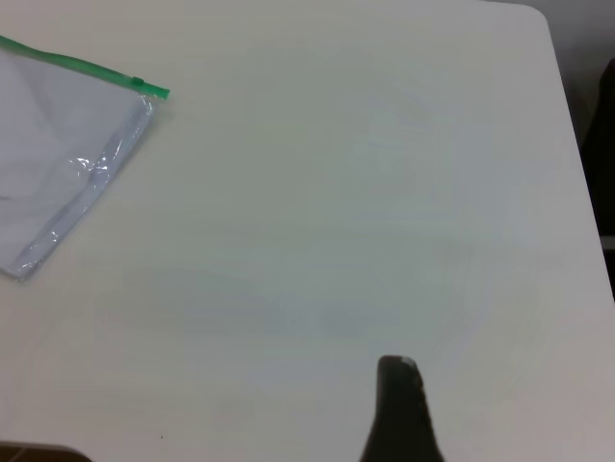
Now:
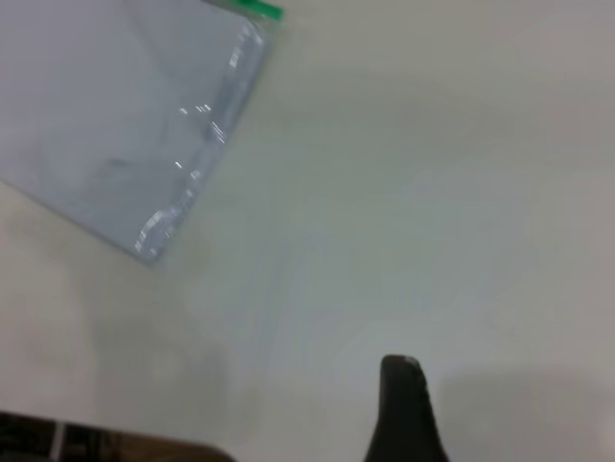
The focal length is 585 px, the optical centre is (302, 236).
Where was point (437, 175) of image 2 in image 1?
[290, 215]
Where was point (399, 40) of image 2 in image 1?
[262, 121]
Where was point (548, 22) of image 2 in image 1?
[372, 119]
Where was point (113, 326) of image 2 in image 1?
out of view
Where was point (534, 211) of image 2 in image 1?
[364, 244]
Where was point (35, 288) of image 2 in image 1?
out of view
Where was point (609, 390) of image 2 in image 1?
[426, 377]
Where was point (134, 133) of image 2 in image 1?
[21, 171]
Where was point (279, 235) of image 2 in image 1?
[151, 257]
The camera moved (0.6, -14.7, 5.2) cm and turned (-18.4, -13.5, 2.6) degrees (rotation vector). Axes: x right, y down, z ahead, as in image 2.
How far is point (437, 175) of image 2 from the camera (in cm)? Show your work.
Same point in image 1: (290, 215)
Lens distortion: small
Without the rotation = (290, 215) rotated by (18.4, 13.5, -2.6) degrees = (429, 11)
Shift in y = 11 - 175 = -164 px
Pixels from centre = 11 - 236 = -225 px
Depth = (focal length · move down - pixels from centre · move ahead) / shift = (585 · (-14.7) - (-225) · 5.2) / (-164) = (-8599.5 - (-1170)) / (-164) = -7429.5 / (-164) = 45.3 cm
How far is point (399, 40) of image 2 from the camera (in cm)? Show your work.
Same point in image 1: (262, 121)
Lens distortion: small
Without the rotation = (262, 121) rotated by (18.4, 13.5, -2.6) degrees = (395, -100)
Shift in y = -100 - 40 = -140 px
Pixels from centre = -100 - 236 = -336 px
Depth = (focal length · move down - pixels from centre · move ahead) / shift = (585 · (-14.7) - (-336) · 5.2) / (-140) = (-8599.5 - (-1747.2)) / (-140) = -6852.3 / (-140) = 48.9 cm
